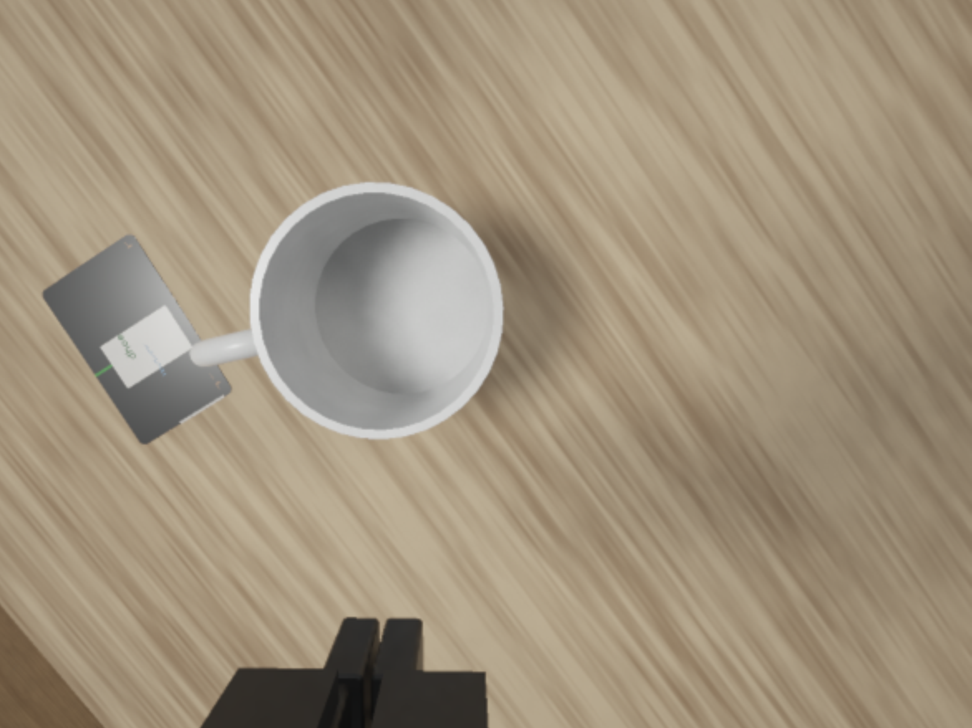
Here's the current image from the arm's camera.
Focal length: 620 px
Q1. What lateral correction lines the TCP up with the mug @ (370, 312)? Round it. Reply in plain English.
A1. Estimate: 3cm to the left.

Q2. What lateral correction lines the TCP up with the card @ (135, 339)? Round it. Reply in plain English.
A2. Estimate: 14cm to the left.

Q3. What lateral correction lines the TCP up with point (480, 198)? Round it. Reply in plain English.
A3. Estimate: 2cm to the right.

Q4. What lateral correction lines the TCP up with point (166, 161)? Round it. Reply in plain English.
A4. Estimate: 12cm to the left.

